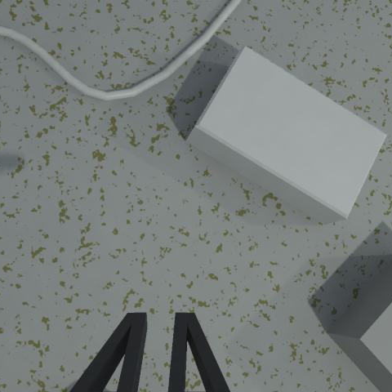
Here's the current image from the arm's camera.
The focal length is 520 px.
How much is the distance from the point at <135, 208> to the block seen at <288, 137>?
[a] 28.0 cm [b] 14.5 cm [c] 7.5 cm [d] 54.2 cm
[c]
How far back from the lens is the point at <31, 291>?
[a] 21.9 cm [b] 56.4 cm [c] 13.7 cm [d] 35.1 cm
[a]
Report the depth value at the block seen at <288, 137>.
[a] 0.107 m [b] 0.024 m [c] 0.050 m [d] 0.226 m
[d]
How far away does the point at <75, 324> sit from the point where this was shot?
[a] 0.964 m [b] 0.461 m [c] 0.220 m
[c]
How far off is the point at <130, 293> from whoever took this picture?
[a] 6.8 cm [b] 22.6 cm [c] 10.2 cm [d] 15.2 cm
[b]
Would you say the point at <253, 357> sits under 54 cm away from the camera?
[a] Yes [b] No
[a]
